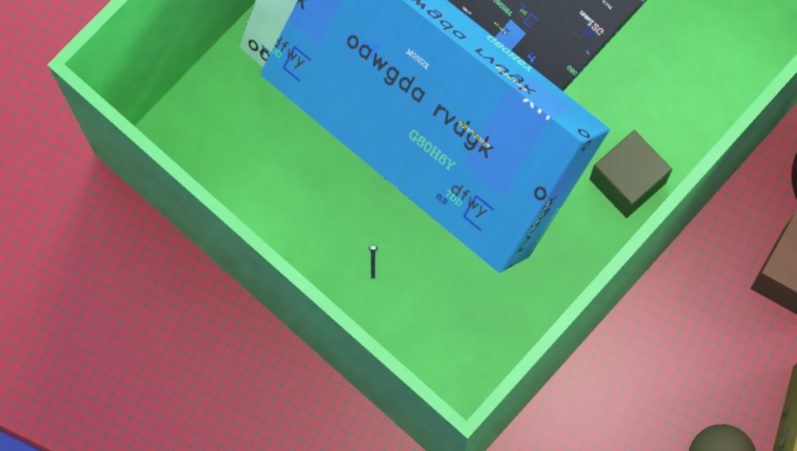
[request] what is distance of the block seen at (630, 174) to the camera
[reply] 1.20 meters
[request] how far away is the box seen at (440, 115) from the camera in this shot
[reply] 1.08 meters
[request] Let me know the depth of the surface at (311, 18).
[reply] 1.10 meters
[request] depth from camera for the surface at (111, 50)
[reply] 1.12 meters
